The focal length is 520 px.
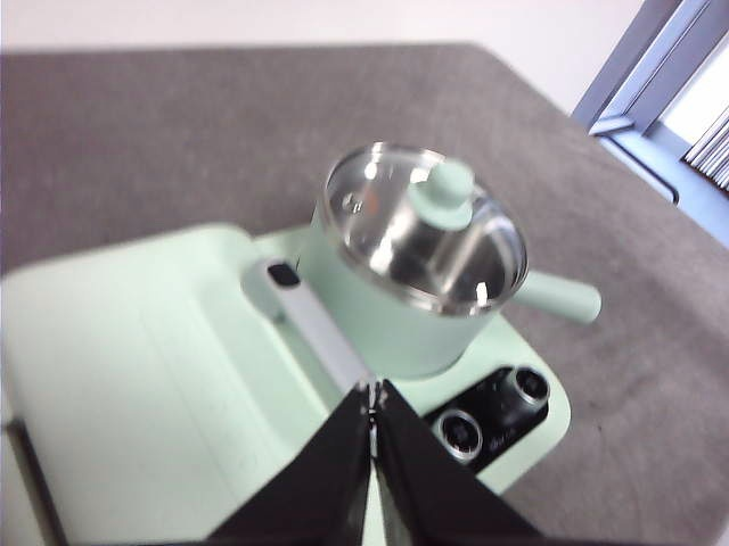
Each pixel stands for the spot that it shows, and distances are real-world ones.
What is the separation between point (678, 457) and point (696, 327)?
223mm

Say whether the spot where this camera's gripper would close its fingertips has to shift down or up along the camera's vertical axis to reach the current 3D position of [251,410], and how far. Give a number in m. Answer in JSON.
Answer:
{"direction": "down", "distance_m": 0.048}

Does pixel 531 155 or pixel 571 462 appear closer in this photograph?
pixel 571 462

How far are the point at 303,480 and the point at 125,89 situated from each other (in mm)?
622

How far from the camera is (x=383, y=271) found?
33.7cm

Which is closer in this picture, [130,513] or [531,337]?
[130,513]

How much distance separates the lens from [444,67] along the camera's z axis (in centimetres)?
93.2

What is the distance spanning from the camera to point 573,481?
0.444 m

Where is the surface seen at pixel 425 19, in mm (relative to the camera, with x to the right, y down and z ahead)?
(94, -455, 930)

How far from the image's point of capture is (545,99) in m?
0.991

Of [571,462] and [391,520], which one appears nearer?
[391,520]

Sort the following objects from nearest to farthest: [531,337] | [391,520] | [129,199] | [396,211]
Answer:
[391,520] < [396,211] < [129,199] < [531,337]

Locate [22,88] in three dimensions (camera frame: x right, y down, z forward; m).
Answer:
(-0.361, -0.191, 0.533)

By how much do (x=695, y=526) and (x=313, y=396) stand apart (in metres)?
0.379

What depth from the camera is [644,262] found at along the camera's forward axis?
72.0cm

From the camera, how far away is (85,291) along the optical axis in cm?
30.9

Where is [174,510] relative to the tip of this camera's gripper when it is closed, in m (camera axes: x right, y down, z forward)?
(-0.096, 0.084, 0.126)

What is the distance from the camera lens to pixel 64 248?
0.427m

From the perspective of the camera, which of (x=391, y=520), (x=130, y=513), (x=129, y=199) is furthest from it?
(x=129, y=199)

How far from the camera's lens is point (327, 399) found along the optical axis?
0.308 meters

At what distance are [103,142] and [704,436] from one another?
0.680 meters

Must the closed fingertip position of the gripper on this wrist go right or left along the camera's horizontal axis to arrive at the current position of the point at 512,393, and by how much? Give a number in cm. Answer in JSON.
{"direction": "right", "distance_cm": 10.5}

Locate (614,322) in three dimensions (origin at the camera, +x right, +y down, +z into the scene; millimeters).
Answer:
(283, 58, 610)

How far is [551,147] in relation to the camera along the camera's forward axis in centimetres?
86.4

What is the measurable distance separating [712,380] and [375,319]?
1.553 ft

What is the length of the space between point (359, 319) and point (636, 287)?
476mm

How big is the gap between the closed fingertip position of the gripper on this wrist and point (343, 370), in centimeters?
17.4
